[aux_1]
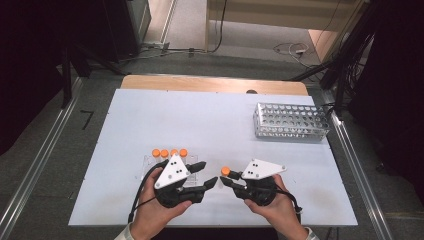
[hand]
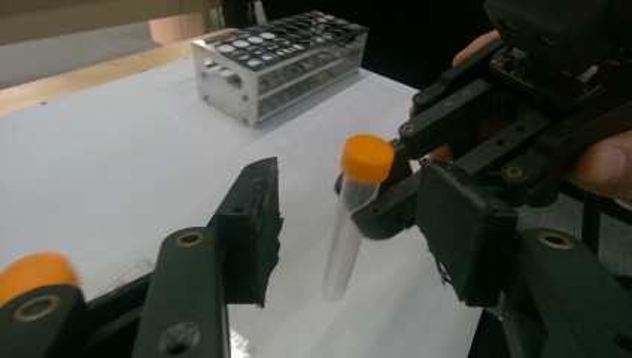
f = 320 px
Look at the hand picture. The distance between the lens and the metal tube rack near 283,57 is 375 mm.
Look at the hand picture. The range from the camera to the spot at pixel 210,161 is 339 mm.
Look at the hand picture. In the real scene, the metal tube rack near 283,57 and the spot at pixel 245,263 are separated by 337 mm, point to point.
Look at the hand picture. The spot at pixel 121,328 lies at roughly 63 mm from the camera.
